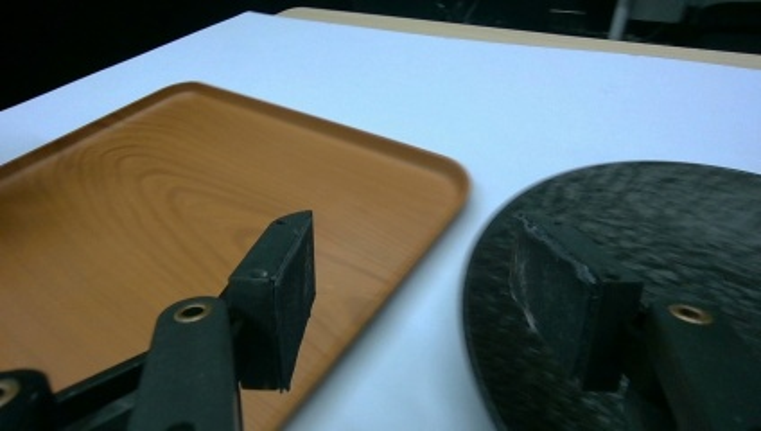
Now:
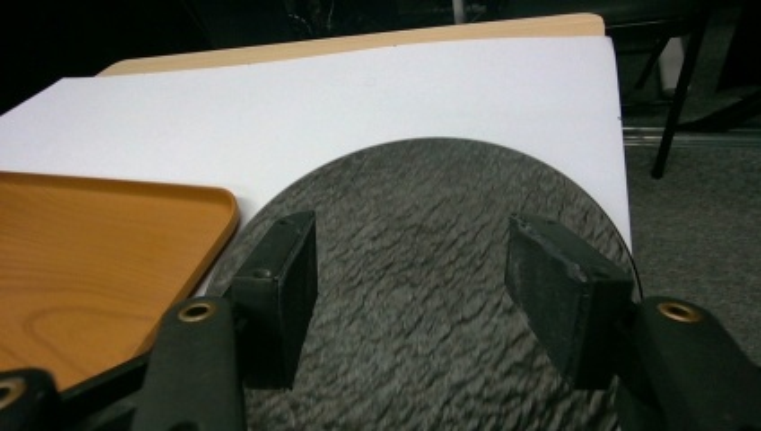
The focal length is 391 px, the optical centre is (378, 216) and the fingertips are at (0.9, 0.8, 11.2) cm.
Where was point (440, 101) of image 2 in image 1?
[712, 128]
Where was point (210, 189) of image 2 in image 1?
[438, 156]
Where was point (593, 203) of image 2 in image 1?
out of view
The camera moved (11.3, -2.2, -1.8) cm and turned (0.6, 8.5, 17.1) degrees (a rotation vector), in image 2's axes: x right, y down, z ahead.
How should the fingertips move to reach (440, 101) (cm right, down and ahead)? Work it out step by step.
Same point in image 1: (712, 128)
Lens distortion: small
Corrected for the turn = (712, 128) rotated by (-0.6, -8.5, -17.1) degrees = (588, 64)
Shift in x = 588 − 440 = 148 px
Pixels from centre = 588 − 378 = 210 px
Depth = (focal length × move right − pixels from centre × move ahead) / shift = (391 × 11.3 − 210 × (-1.8)) / 148 = (4418.3 − (-378)) / 148 = 4796.3 / 148 = 32.4 cm
Right of the camera = (x − centre x) × depth / focal length = (440 − 378) × 32.4 / 391 = 5.1 cm
Down from the camera = (y − centre y) × depth / focal length = (101 − 216) × 32.4 / 391 = -9.5 cm
Offset = (right, down, depth) − fingertips = (5.1, -9.5, 32.4) − (0.9, 0.8, 11.2) = (4.2, -10.3, 21.2) cm
Between the fingers? no
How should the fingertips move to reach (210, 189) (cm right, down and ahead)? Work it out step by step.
Same point in image 1: (438, 156)
Lens distortion: small
Corrected for the turn = (438, 156) rotated by (-0.6, -8.5, -17.1) degrees = (361, 154)
Shift in x = 361 − 210 = 151 px
Pixels from centre = 361 − 378 = -17 px
Depth = (focal length × move right − pixels from centre × move ahead) / shift = (391 × 11.3 − (-17) × (-1.8)) / 151 = (4418.3 − 30.6) / 151 = 4387.7 / 151 = 29.1 cm
Right of the camera = (x − centre x) × depth / focal length = (210 − 378) × 29.1 / 391 = -12.5 cm
Down from the camera = (y − centre y) × depth / focal length = (189 − 216) × 29.1 / 391 = -2.0 cm
Offset = (right, down, depth) − fingertips = (-12.5, -2.0, 29.1) − (0.9, 0.8, 11.2) = (-13.4, -2.8, 17.9) cm
Between the fingers? no
